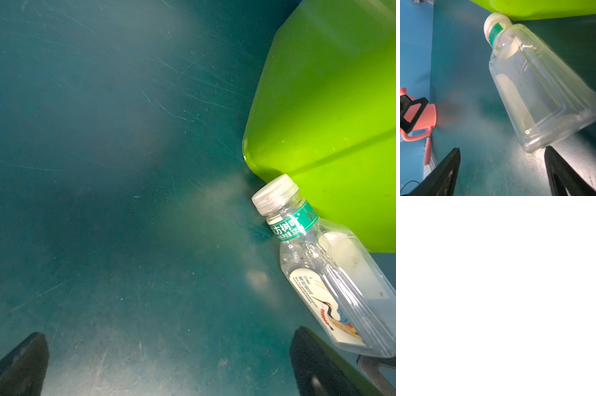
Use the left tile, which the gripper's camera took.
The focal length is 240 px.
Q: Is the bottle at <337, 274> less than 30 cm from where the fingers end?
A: yes
